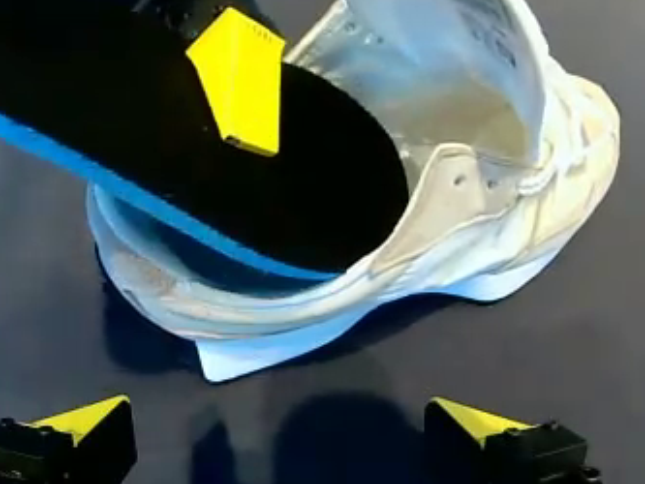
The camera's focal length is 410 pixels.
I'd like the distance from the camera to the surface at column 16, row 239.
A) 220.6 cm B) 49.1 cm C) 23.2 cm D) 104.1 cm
C
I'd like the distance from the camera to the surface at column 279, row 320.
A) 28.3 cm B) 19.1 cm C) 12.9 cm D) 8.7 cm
C
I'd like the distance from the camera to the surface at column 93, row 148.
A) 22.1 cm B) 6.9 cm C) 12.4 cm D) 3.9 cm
B
